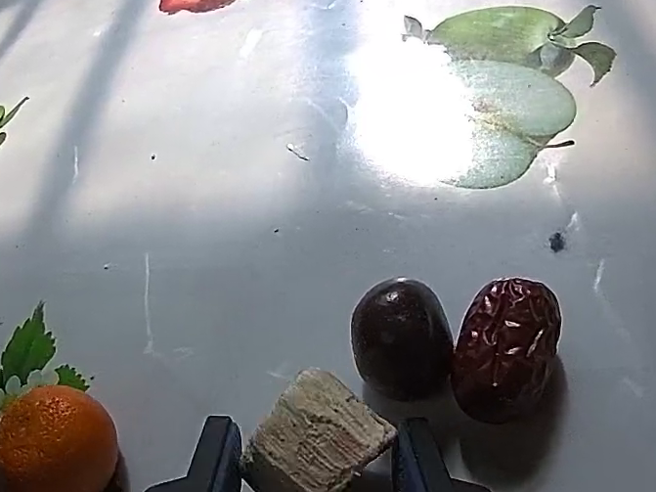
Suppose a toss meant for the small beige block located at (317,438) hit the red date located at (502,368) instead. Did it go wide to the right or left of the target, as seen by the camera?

right

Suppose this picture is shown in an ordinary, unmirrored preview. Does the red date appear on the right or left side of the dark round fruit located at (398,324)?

right

